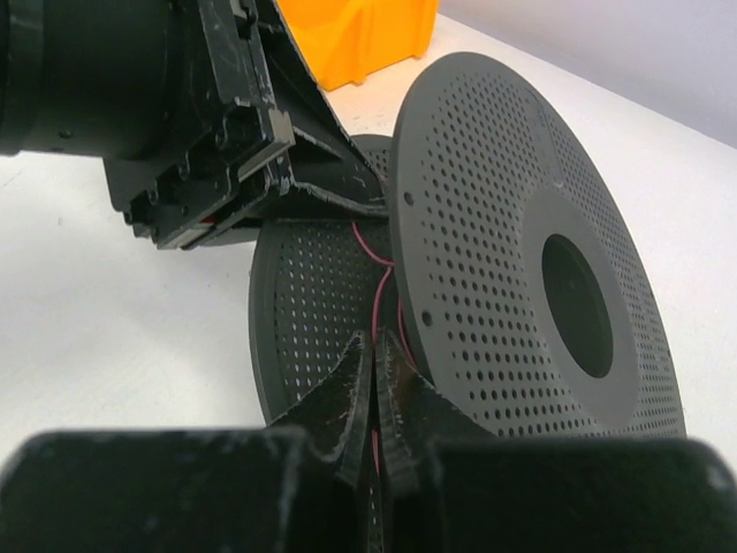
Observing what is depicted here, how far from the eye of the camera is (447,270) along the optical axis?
139 millimetres

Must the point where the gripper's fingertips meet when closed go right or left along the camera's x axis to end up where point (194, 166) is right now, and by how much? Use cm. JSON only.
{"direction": "left", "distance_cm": 5.1}

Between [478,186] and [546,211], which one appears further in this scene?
[546,211]

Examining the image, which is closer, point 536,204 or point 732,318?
point 536,204

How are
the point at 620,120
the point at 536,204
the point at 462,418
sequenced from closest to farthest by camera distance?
the point at 462,418
the point at 536,204
the point at 620,120

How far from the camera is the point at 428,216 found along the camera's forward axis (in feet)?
0.461

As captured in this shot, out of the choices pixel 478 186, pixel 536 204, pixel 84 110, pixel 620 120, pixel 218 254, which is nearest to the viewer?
pixel 84 110

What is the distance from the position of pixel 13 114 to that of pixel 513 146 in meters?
0.156

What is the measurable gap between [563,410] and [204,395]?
0.608 feet

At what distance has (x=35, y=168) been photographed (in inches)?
14.06

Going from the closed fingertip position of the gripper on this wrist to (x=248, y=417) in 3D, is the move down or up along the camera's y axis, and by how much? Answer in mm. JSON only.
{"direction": "down", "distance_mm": 54}

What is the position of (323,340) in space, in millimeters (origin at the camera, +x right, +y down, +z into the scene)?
(-17, 24, 188)

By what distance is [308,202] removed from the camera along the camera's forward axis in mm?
174

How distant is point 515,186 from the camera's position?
0.595 feet

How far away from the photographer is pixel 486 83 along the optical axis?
19.0cm

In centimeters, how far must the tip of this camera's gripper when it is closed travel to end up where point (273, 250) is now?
5.7

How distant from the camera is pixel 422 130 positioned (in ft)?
0.496

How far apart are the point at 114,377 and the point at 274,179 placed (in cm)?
17.8

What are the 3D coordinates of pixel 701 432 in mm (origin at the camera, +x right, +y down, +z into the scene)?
(194, 91, 281)

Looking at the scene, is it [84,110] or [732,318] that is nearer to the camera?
[84,110]

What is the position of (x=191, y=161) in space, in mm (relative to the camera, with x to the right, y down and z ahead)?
(-49, -32, 139)

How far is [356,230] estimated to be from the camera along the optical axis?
207 mm

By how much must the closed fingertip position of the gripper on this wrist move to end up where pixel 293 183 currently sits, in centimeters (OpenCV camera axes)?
(-2.6, -4.8, 0.8)

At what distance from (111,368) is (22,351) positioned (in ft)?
0.159

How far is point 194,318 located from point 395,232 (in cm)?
19.9

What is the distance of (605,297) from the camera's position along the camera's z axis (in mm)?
208

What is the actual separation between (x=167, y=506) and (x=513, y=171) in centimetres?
17.4
